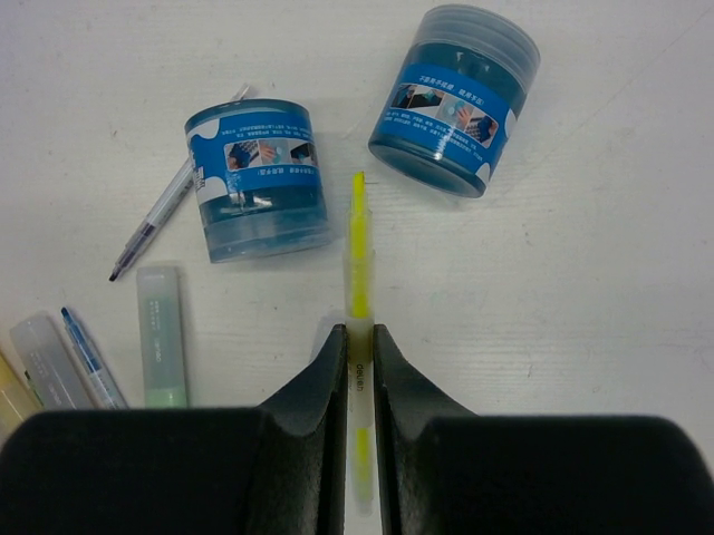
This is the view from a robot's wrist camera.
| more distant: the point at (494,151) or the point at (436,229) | point at (436,229) |
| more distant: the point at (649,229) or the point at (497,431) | point at (649,229) |
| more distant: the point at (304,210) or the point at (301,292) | point at (301,292) |
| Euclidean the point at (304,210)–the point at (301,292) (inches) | 2.7 |
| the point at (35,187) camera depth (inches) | 10.7 |
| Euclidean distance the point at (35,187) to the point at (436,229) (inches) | 9.8 |
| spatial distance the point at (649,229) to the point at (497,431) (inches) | 10.7 |
